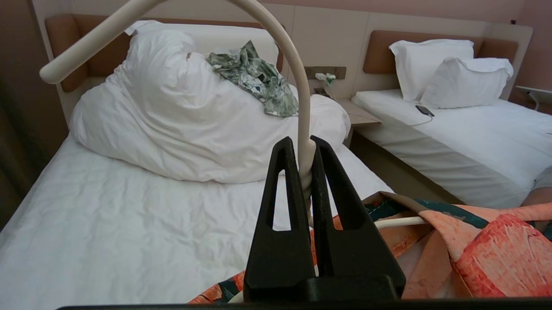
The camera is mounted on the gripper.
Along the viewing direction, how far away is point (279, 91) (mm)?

1004 millimetres, roughly.

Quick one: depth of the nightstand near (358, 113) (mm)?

Maybe 1882 millimetres.

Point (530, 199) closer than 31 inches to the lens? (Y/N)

N

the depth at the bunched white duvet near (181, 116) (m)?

Depth: 0.920 metres.

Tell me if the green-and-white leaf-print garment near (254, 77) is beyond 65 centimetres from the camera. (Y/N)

Y

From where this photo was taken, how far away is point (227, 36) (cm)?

138.0 centimetres or so.

